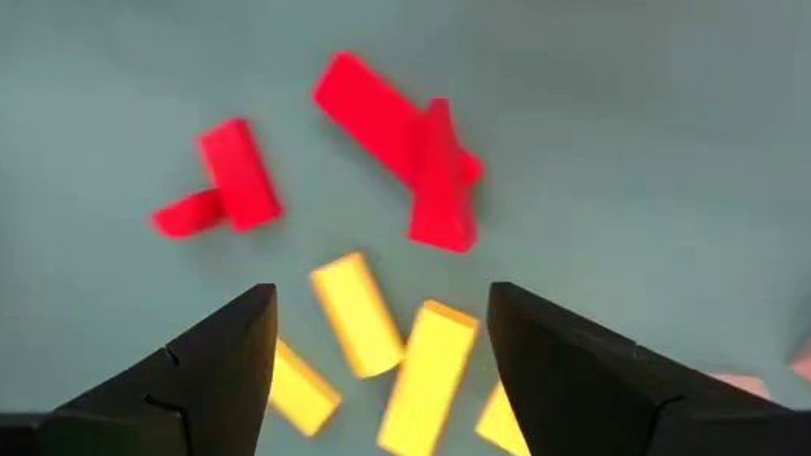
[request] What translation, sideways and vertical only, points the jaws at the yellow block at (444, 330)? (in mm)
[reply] 38 mm to the right, then 80 mm down
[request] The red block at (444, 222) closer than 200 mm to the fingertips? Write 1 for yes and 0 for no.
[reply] 1
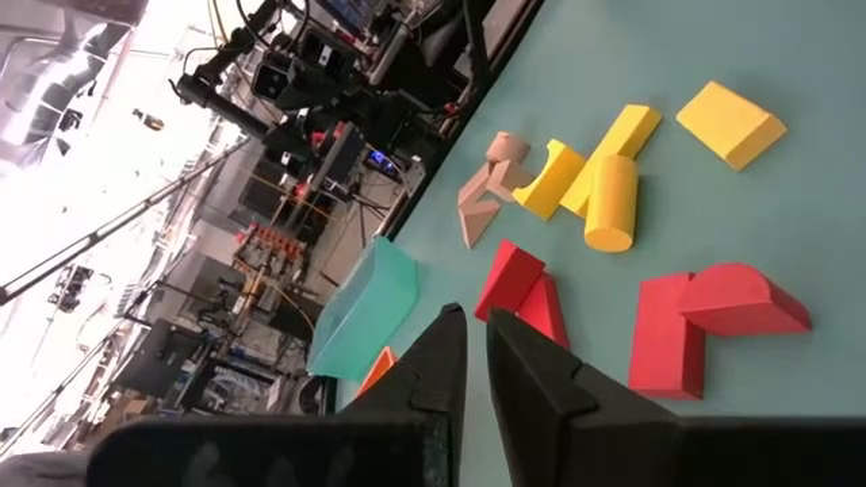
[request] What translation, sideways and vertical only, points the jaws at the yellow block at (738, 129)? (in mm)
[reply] 132 mm to the right, then 38 mm up
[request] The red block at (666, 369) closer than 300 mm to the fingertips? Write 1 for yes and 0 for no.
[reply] 1
